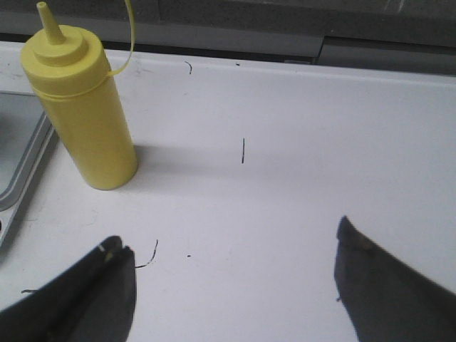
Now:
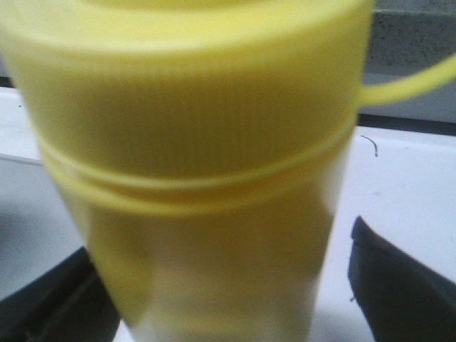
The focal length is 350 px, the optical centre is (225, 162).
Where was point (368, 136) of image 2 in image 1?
[188, 61]
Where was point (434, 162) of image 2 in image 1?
[219, 75]
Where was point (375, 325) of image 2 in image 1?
on the gripper
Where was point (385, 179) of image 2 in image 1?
[191, 86]
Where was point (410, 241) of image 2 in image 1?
[195, 116]
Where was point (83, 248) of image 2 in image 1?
on the gripper
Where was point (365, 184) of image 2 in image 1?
[181, 90]
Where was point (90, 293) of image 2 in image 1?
on the gripper
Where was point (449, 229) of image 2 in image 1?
[214, 109]
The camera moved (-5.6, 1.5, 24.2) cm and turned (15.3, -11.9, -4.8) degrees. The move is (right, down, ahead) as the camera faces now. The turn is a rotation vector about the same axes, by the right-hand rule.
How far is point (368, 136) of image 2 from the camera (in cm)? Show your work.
Same point in image 1: (188, 61)
Lens distortion: small
Without the rotation = (188, 61) rotated by (-15.3, 11.9, 4.8) degrees = (266, 158)
Parallax in x = 266 - 368 = -102 px
Pixels from centre = 266 - 225 = 41 px
Depth = (focal length · move right - pixels from centre · move ahead) / parallax = (350 · (-5.6) - 41 · 24.2) / (-102) = (-1960 - 992.2) / (-102) = -2952.2 / (-102) = 28.9 cm
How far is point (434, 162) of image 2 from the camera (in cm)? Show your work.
Same point in image 1: (219, 75)
Lens distortion: small
Without the rotation = (219, 75) rotated by (-15.3, 11.9, 4.8) degrees = (295, 173)
Parallax in x = 295 - 434 = -139 px
Pixels from centre = 295 - 225 = 70 px
Depth = (focal length · move right - pixels from centre · move ahead) / parallax = (350 · (-5.6) - 70 · 24.2) / (-139) = (-1960 - 1694) / (-139) = -3654 / (-139) = 26.3 cm
